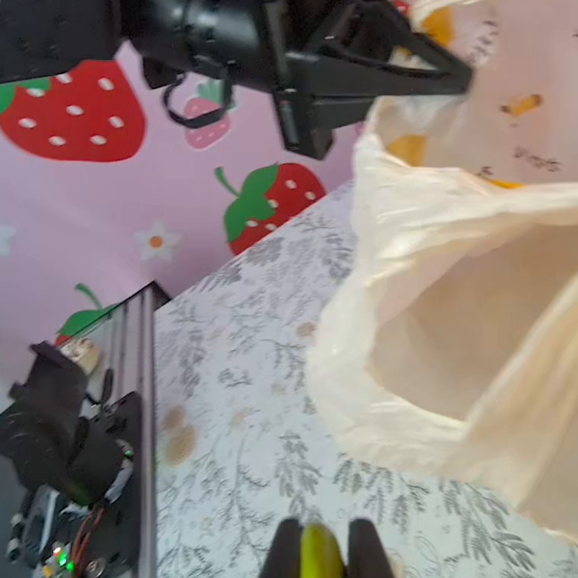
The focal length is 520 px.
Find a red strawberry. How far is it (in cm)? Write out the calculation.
Position in the image: (72, 118)
Edges: (3, 133), (139, 102)
Apparent span = √((139 − 3)² + (133 − 102)²) = 139 px
Real span ≈ 16.5 cm
Depth = focal length × real span ÷ apparent span = 520 × 16.5 ÷ 139 = 61.7 cm
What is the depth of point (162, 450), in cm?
52.3
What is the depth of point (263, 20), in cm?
24.6
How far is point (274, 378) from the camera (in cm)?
51.8
